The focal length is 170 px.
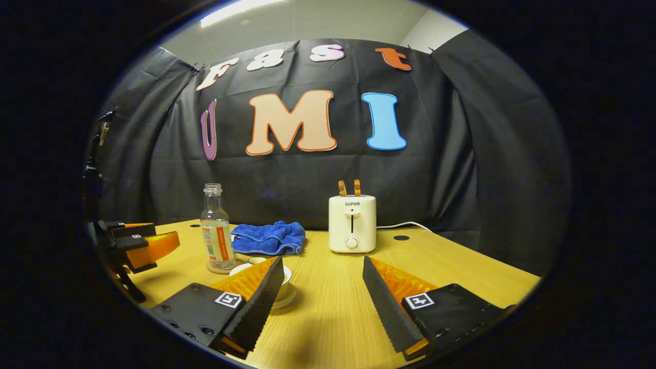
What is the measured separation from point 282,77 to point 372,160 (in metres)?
0.677

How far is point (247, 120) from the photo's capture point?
0.643 meters

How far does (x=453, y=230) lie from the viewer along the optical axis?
573 millimetres

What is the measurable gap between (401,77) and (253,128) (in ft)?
2.675

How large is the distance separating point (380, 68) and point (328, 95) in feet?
1.252

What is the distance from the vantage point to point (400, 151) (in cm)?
62.3

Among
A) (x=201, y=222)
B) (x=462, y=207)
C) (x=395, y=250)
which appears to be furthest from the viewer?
(x=462, y=207)

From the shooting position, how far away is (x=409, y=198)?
2.064 feet

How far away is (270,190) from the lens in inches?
26.68

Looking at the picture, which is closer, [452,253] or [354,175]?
[452,253]

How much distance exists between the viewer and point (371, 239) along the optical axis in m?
0.415

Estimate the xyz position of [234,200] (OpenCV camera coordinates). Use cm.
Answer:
(-44.9, 6.6, 68.9)

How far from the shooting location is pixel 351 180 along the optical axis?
2.168 ft

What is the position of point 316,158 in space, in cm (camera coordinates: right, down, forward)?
(-4.9, -14.0, 65.9)

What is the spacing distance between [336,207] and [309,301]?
277 mm

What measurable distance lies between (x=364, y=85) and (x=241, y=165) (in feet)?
2.382

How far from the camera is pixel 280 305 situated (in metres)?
0.173

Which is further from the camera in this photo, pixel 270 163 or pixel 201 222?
pixel 270 163

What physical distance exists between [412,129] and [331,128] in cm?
35.6

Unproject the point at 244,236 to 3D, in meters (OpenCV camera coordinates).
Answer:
(-0.284, 0.183, 0.478)

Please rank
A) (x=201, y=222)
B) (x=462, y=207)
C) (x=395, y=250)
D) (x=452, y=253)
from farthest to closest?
(x=462, y=207)
(x=395, y=250)
(x=452, y=253)
(x=201, y=222)

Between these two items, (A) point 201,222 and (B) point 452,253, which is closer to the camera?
(A) point 201,222

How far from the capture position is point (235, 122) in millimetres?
644
